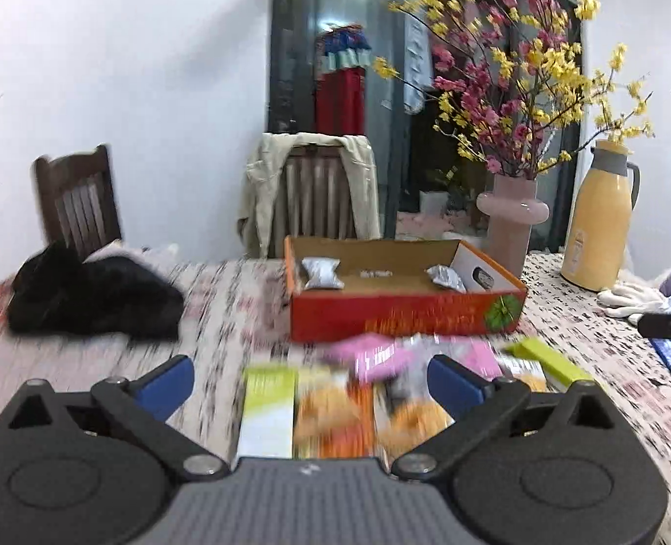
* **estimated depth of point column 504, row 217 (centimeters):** 61.9
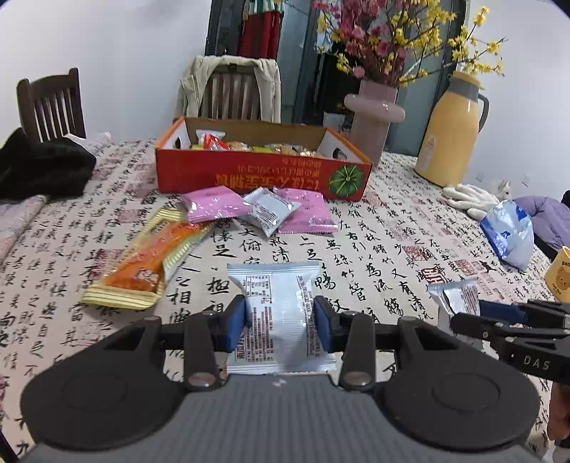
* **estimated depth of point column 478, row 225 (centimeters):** 44.6
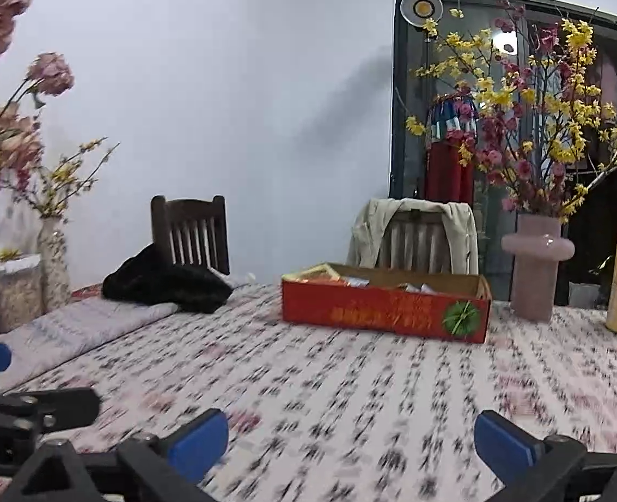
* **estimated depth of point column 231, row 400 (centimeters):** 37.5
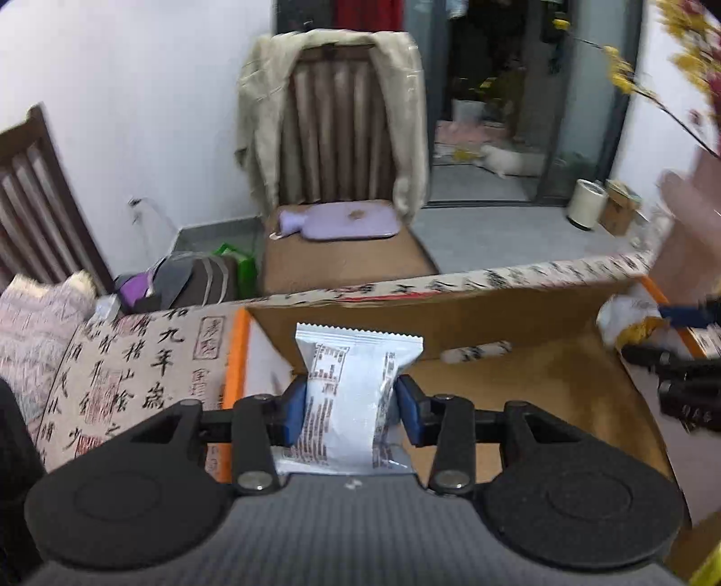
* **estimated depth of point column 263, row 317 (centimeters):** 19.1
